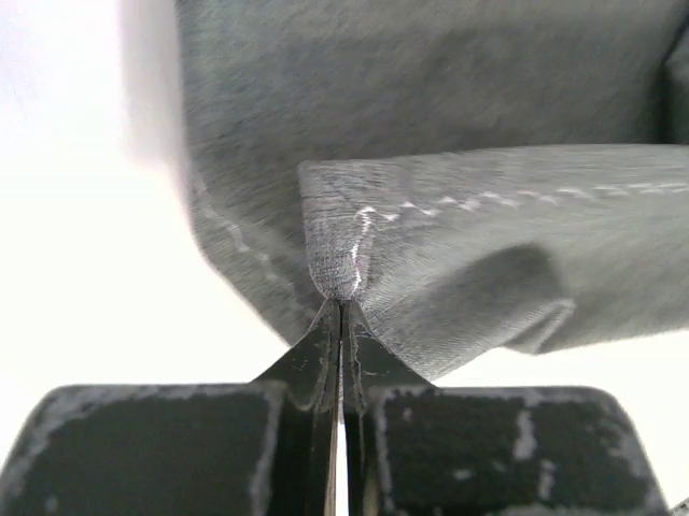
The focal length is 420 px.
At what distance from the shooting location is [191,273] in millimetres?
195

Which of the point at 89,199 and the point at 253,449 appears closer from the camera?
the point at 253,449

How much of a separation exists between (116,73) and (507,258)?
189 mm

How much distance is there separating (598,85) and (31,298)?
313 mm

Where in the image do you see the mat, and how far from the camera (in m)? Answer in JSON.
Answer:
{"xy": [484, 247], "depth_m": 0.202}

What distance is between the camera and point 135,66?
0.16m

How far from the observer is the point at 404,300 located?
19.7 cm

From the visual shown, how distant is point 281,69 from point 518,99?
13.4 centimetres

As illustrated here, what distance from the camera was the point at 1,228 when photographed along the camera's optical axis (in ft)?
0.52

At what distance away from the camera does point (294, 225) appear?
7.73 inches

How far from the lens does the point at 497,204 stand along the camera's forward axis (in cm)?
18.9

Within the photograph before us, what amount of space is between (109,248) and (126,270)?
0.038 ft

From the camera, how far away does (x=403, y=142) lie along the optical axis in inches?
8.39

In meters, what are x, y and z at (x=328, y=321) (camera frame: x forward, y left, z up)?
(0.120, 0.005, -0.018)

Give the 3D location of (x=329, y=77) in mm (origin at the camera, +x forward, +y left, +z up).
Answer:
(193, 8, 84)

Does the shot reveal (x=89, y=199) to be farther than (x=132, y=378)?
No

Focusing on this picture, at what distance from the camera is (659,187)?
0.645 ft

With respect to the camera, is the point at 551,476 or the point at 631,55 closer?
the point at 551,476
